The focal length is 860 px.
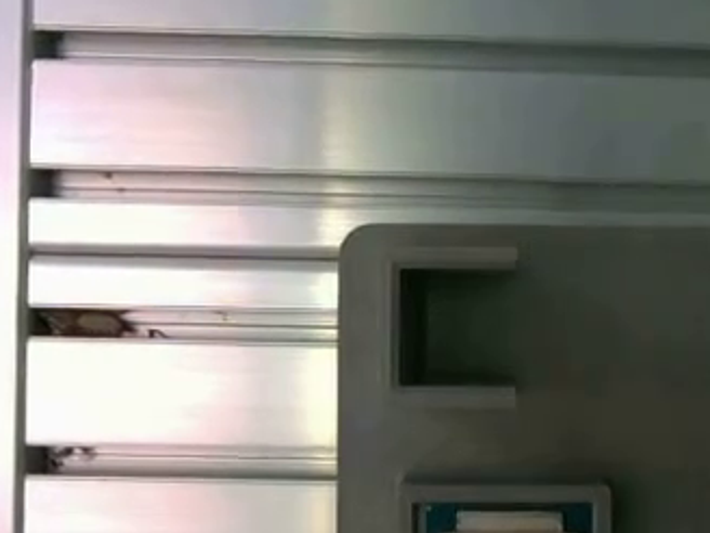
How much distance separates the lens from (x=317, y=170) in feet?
0.828

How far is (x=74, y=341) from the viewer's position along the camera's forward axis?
0.259m

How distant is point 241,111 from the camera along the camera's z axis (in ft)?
0.839

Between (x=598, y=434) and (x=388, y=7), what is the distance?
0.448 feet

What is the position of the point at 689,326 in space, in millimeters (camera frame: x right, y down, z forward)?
(94, 17, 231)

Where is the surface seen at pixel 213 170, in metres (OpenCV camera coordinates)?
(-0.040, -0.027, 0.256)

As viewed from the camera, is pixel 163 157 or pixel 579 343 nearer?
pixel 579 343

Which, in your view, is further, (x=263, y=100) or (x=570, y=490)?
(x=263, y=100)

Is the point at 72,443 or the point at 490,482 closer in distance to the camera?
the point at 490,482

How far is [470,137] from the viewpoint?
247 millimetres

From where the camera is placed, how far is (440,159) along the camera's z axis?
0.248 m

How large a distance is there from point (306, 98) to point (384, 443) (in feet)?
0.331

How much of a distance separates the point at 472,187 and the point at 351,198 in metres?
0.035

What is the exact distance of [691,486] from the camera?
0.230 meters

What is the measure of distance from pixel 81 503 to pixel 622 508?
155 mm

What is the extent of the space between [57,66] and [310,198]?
0.268ft

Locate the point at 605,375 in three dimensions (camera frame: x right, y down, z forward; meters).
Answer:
(0.070, 0.031, 0.234)

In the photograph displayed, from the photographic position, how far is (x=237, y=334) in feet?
0.836

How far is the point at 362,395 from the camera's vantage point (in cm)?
24.2

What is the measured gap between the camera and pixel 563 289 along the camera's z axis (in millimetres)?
236

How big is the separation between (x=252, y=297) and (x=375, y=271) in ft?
0.125
